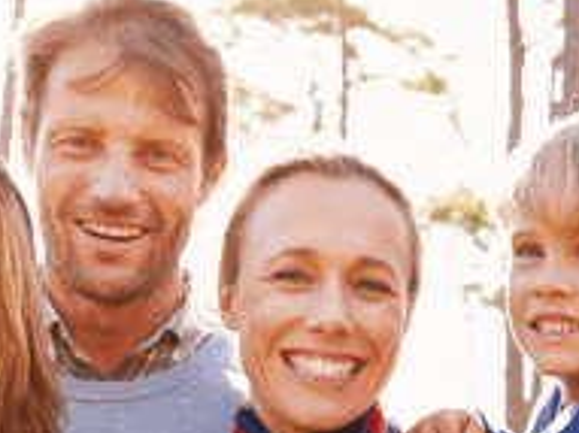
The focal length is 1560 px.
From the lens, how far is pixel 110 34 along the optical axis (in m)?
3.79

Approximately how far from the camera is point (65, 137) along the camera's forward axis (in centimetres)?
378

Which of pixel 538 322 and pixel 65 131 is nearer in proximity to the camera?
pixel 538 322

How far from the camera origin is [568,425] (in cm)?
252

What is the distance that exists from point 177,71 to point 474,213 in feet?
59.5

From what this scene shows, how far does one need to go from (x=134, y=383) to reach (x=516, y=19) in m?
13.7

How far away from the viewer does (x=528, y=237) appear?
300cm

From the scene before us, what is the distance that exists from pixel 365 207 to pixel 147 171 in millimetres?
928

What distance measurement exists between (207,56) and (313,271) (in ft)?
3.67

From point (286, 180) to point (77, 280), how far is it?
0.85 metres

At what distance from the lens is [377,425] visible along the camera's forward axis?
9.59 feet

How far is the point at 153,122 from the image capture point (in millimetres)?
3748

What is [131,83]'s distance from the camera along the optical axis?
3752 mm

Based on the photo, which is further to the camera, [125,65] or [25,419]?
[125,65]

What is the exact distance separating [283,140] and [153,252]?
660 millimetres

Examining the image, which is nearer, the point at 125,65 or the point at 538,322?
the point at 538,322

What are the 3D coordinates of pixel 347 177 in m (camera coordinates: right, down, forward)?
(0.11, -0.08, 3.04)

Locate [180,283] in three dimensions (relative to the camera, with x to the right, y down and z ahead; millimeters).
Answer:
(-266, 166, 3914)

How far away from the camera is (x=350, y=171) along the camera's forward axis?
306cm

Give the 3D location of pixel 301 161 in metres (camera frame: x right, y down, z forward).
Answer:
(0.03, -0.11, 3.07)

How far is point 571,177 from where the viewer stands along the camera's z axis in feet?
9.56
